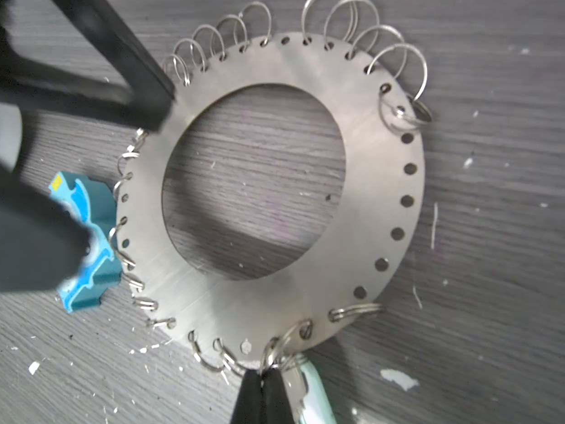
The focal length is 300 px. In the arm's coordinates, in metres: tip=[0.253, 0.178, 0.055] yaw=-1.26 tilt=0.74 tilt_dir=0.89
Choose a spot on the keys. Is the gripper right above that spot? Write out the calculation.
Keys: pixel (310, 406)
Where the gripper would land: (276, 369)
Offset right in the image ≈ 0.008 m
Offset up in the image ≈ -0.014 m
Image right, in the arm's axes = (cos(yaw), sin(yaw)) = (cos(-1.26), sin(-1.26)) = (0.306, -0.952)
Image up, in the arm's axes = (-sin(yaw), cos(yaw)) = (0.952, 0.306)
Move = offset right · image right + offset up · image up = 0.008 · (0.306, -0.952) + (-0.014) · (0.952, 0.306) = (-0.011, -0.012) m
Target = tip + move = (0.253, 0.178) + (-0.011, -0.012) = (0.242, 0.166) m
Length of the move = √((-0.011)² + (-0.012)²) = 0.016 m
Lined up (within 0.02 m)? 0.016 < 0.02, so yes
